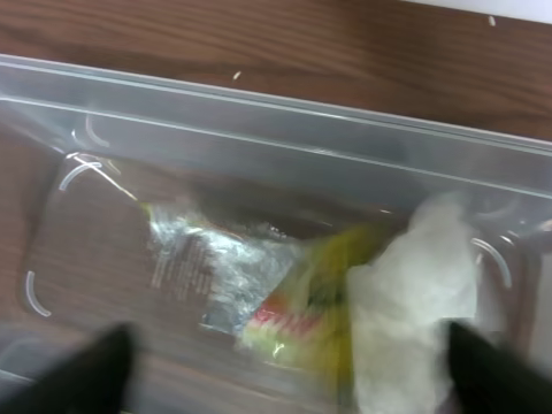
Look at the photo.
What is the distance that the fingertips are from the white tissue? Tell me briefly.

10.7 cm away.

